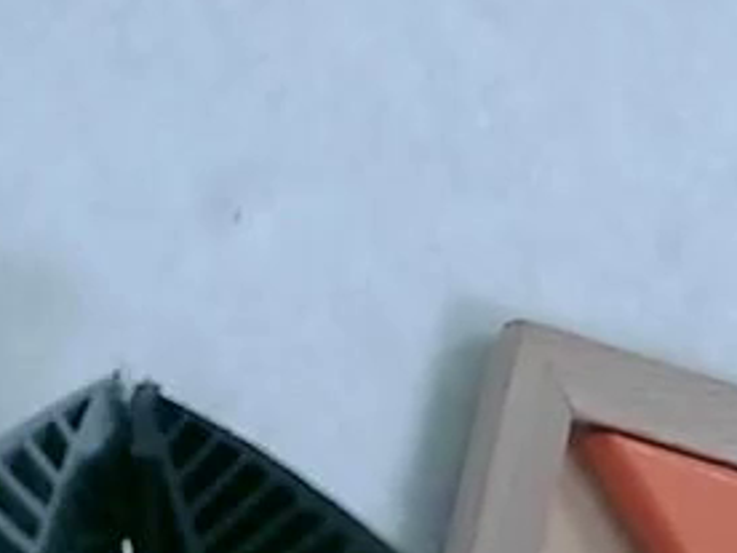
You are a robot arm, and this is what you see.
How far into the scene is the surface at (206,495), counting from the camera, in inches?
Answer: Approximately 4.3in
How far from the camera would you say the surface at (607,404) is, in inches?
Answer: Approximately 6.3in
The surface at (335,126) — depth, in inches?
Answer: Approximately 6.5in
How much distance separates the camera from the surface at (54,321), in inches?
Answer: Approximately 6.0in
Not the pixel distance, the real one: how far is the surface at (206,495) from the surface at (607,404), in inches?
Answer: Approximately 2.7in
